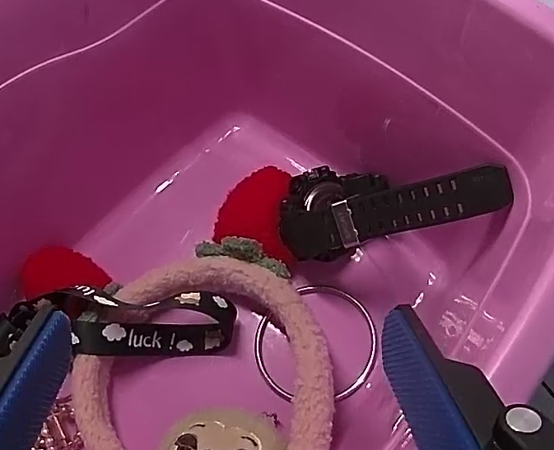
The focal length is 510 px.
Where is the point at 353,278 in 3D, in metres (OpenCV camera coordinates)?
(0.047, 0.033, 0.305)

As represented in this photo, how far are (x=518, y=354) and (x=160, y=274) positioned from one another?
214mm

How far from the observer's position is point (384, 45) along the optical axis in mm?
209

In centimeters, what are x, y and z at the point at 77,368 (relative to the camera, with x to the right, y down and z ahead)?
(-11.0, 8.2, 25.9)

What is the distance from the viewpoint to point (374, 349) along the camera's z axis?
0.286 m

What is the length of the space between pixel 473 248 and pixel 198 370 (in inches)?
6.71

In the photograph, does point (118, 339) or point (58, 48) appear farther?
point (118, 339)

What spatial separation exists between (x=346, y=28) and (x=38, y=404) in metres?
0.197

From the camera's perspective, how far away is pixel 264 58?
283 mm

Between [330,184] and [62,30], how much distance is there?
0.551 ft

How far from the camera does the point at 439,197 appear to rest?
21.8 centimetres

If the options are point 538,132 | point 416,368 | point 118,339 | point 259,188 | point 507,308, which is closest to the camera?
point 416,368

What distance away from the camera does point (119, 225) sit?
331mm

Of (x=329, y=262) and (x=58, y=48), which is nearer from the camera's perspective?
(x=58, y=48)

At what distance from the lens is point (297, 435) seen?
221 mm

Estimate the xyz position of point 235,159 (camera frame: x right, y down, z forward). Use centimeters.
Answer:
(-2.9, -4.5, 34.5)

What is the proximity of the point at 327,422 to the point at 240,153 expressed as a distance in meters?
0.194

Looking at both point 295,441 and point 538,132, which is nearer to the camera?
point 538,132

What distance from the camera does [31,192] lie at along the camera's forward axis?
10.45 inches

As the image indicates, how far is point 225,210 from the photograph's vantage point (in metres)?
0.301

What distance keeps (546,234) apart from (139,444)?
0.244 metres

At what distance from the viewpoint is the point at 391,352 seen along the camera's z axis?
116 mm

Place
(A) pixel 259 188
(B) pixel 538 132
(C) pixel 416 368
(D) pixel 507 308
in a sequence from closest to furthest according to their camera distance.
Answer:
(C) pixel 416 368
(D) pixel 507 308
(B) pixel 538 132
(A) pixel 259 188
